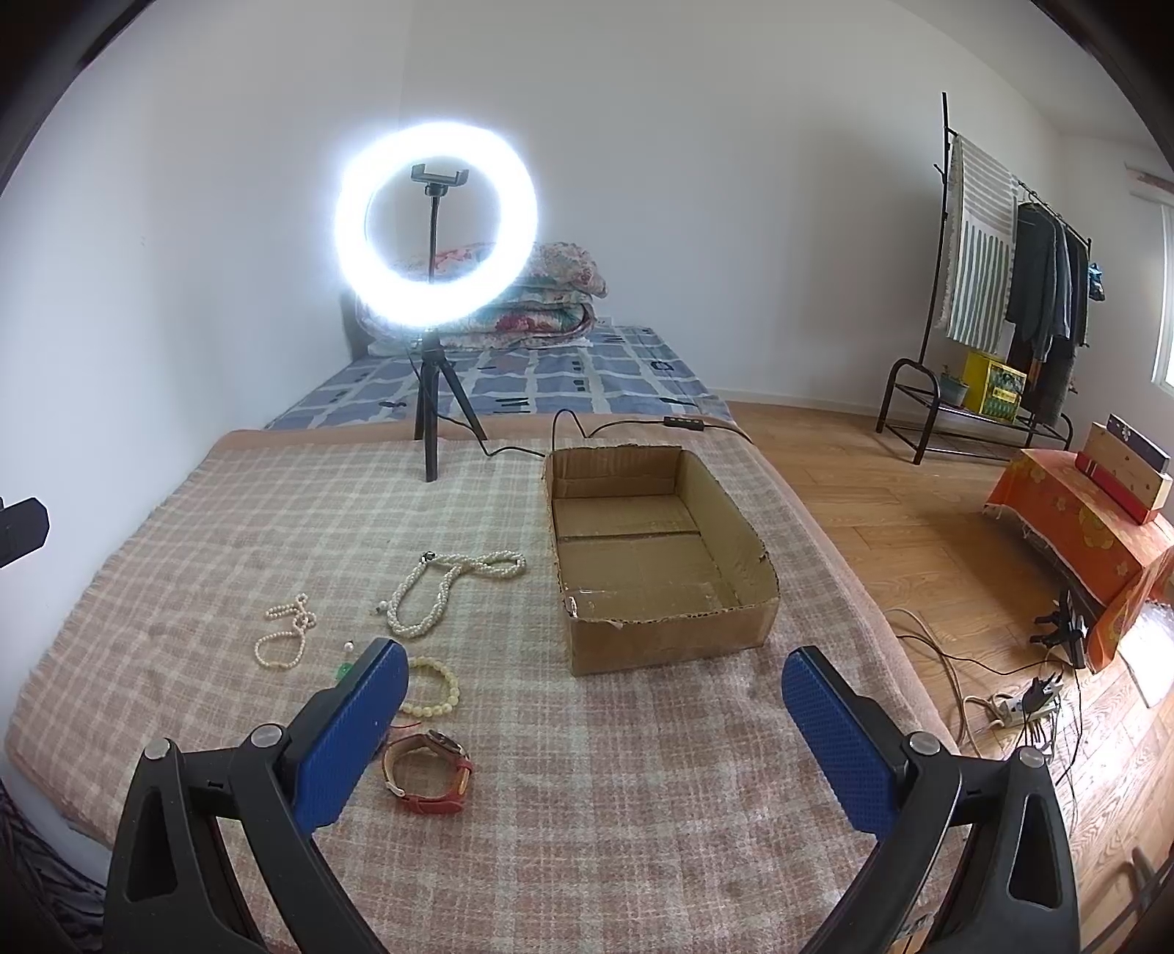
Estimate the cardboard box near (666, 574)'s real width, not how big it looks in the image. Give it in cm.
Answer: Around 19.2 centimeters
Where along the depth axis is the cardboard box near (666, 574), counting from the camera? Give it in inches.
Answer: Around 16.8 inches
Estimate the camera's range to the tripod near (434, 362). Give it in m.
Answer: Around 0.571 meters
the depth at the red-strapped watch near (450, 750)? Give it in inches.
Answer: Around 10.0 inches
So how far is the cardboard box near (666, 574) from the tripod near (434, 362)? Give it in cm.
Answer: Around 41.6 centimeters
